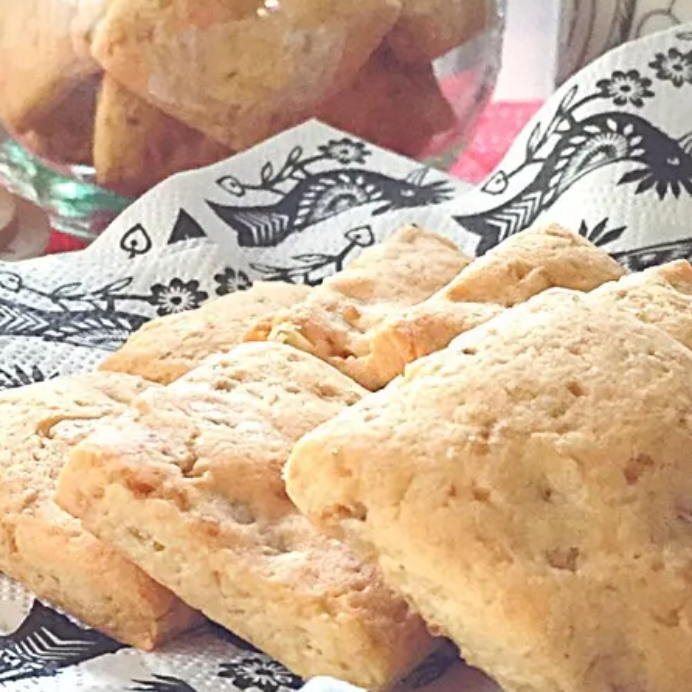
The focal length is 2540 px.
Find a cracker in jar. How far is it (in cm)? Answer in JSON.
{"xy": [238, 19], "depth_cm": 48.1}
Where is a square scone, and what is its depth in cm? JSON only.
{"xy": [244, 514], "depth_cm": 36.1}
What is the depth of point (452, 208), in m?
0.487
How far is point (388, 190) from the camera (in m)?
0.487
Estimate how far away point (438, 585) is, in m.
0.337
